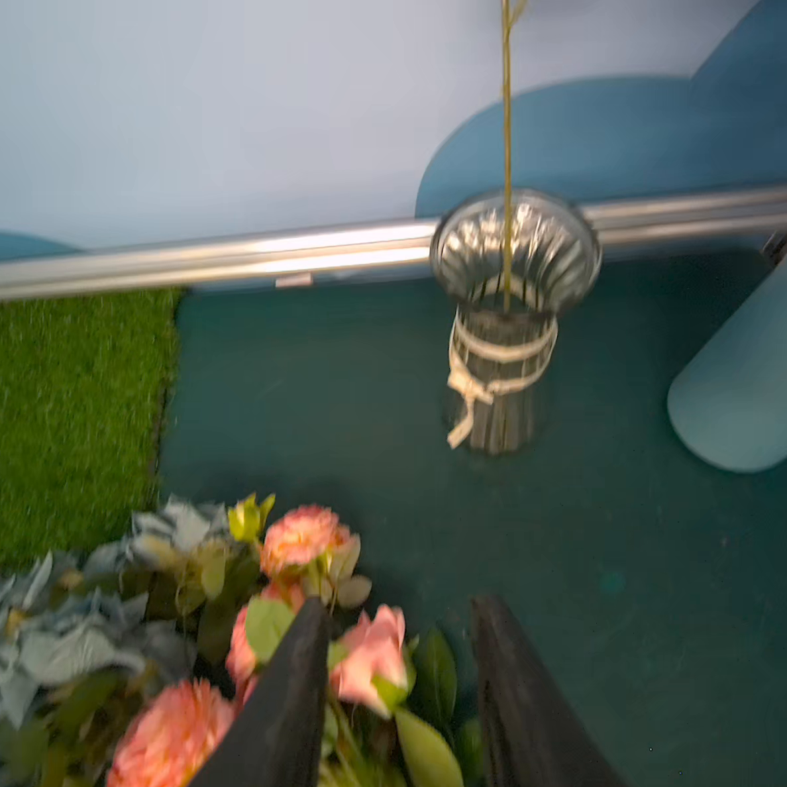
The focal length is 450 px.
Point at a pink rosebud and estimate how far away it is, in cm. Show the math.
Pixel: (307, 534)
Opposite edges: (261, 555), (338, 519)
Apparent span = √((338 - 261)² + (555 - 519)²) = 85 px
True span ≈ 6.7 cm
Depth = focal length × true span / apparent span = 450 × 6.7 / 85 = 35.5 cm
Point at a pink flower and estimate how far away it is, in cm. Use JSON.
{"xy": [373, 641], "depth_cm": 32.4}
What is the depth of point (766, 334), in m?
0.295
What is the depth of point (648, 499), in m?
0.394
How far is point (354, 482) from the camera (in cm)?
43.8
